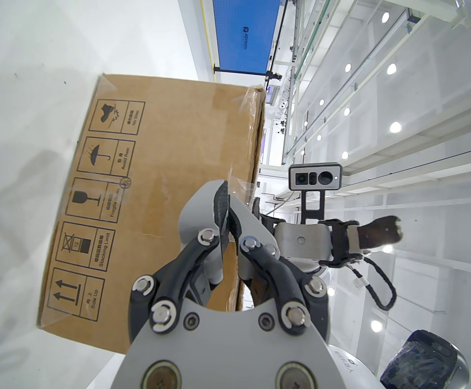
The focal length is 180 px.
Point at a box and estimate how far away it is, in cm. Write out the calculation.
Pixel: (154, 139)
Opposite edges: (113, 350), (188, 81)
Apparent span = √((188 − 113)² + (350 − 81)²) = 279 px
Real span ≈ 22.4 cm
Depth = focal length × real span ÷ apparent span = 180 × 22.4 ÷ 279 = 14.5 cm
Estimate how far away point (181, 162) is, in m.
0.139
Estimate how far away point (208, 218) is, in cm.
9.8
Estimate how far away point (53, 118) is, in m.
0.126
